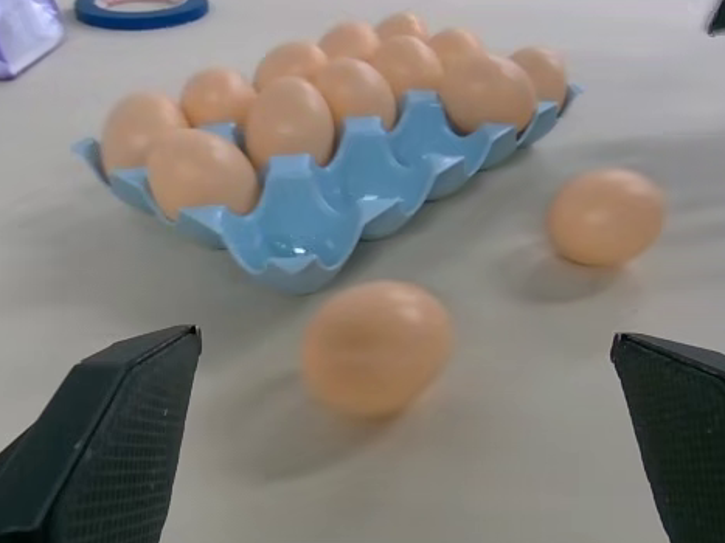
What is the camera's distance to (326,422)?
181 millimetres

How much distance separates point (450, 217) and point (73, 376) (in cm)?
22.8

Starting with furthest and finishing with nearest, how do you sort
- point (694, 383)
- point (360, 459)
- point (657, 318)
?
point (657, 318), point (360, 459), point (694, 383)

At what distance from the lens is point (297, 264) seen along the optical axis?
206 millimetres

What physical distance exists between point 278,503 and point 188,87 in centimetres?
19.5

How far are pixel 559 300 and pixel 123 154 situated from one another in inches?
7.31

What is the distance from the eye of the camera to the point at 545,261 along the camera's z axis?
0.255m

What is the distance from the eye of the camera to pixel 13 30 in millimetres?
424

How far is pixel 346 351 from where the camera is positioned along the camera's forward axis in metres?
0.173

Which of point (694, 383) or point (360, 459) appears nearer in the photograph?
point (694, 383)

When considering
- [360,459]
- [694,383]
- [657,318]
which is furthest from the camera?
[657,318]

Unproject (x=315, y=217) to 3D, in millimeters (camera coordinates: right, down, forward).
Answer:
(-18, -21, 243)

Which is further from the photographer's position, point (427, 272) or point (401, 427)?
point (427, 272)

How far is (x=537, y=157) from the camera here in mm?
340

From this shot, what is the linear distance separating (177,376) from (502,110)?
25.3 cm

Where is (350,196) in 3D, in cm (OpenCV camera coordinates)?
(-0.5, -3.2, 26.4)

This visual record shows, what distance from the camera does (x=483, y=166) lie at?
31.7 centimetres

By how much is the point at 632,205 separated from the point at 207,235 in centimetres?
16.6

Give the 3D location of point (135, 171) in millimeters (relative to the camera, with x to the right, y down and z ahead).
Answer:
(-91, -40, 249)

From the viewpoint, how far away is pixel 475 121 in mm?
303

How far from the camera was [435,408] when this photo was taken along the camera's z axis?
185 millimetres

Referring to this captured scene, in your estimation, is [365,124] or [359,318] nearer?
[359,318]

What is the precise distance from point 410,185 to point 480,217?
0.042 metres
